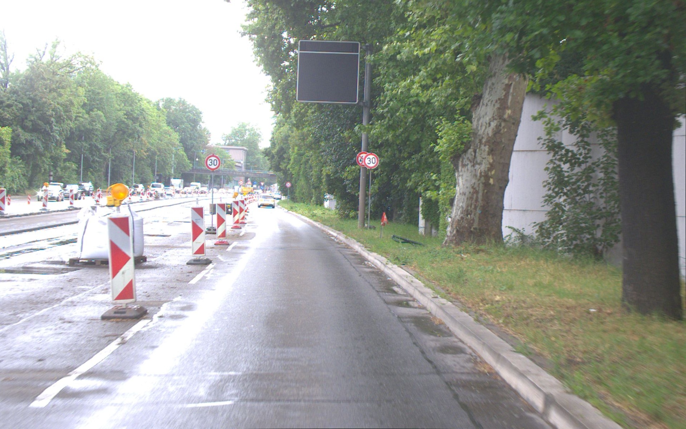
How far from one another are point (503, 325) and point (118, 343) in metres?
4.12

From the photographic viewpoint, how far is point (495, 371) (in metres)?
10.5

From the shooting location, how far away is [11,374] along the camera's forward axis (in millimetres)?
10068

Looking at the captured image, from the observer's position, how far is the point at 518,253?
25.2 metres

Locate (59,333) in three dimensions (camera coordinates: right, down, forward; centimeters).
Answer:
(-298, 129, 1300)

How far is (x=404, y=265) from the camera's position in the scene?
23.4m

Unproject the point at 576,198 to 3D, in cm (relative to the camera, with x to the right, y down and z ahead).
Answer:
(535, -27, 2772)

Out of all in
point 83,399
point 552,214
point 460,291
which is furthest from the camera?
point 552,214

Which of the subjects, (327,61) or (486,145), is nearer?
(486,145)

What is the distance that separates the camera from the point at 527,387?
30.5 ft

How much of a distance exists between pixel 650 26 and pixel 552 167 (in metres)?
19.1

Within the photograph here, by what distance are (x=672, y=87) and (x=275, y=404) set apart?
264 inches

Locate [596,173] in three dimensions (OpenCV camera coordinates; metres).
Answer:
(5.59, -0.79, 26.76)

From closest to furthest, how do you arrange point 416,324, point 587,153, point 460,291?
point 416,324 < point 460,291 < point 587,153

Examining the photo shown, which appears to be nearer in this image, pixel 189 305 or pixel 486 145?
pixel 189 305

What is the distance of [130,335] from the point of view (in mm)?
12813

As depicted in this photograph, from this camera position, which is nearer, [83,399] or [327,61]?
[83,399]

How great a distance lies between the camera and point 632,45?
1197cm

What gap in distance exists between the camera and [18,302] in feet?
53.9

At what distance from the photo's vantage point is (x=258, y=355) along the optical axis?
11.4 metres

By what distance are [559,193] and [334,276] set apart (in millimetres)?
6883

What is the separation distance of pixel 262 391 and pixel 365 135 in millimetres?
40540

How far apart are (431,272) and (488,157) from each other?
6.10m
